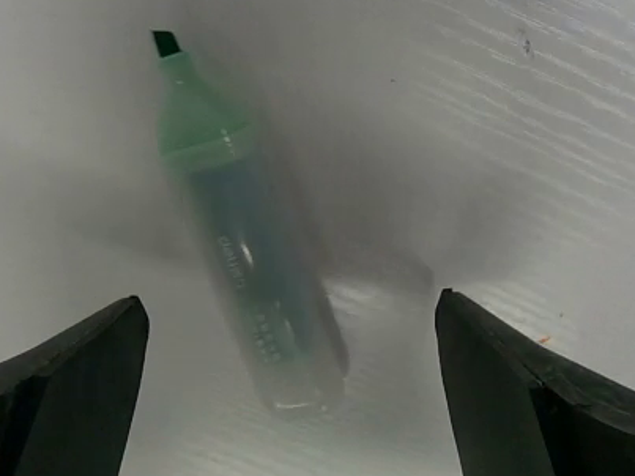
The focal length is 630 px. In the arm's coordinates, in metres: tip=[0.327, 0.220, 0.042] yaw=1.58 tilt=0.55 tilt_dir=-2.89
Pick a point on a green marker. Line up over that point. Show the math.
Green marker: pixel (274, 301)
Going straight down, the gripper lands at: (297, 287)
Gap right in the picture ~ -0.006 m
Gap up in the picture ~ -0.004 m
Picture right, in the arm's axes = (cos(yaw), sin(yaw)) = (cos(1.58), sin(1.58)) = (-0.009, 1.000)
Picture up, in the arm's axes = (-sin(yaw), cos(yaw)) = (-1.000, -0.009)
Move = gap right * picture right + gap up * picture up = -0.006 * (-0.009, 1.000) + (-0.004) * (-1.000, -0.009) = (0.004, -0.006) m
New position = tip + move = (0.327, 0.220) + (0.004, -0.006) = (0.331, 0.214) m
Length of the move = sqrt(0.004**2 + (-0.006)**2) = 0.007 m
Lined up already (within 0.02 m)? 0.007 < 0.02, so yes
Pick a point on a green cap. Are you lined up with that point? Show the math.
Green cap: pixel (205, 131)
Going straight down, the gripper lands at: (297, 287)
Gap right in the picture ~ -0.021 m
Gap up in the picture ~ 0.041 m
Picture right, in the arm's axes = (cos(yaw), sin(yaw)) = (cos(1.58), sin(1.58)) = (-0.009, 1.000)
Picture up, in the arm's axes = (-sin(yaw), cos(yaw)) = (-1.000, -0.009)
Move = gap right * picture right + gap up * picture up = -0.021 * (-0.009, 1.000) + 0.041 * (-1.000, -0.009) = (-0.041, -0.021) m
New position = tip + move = (0.327, 0.220) + (-0.041, -0.021) = (0.286, 0.199) m
Length of the move = sqrt((-0.041)**2 + (-0.021)**2) = 0.046 m
Lined up (within 0.02 m)? 0.046 >= 0.02, so no
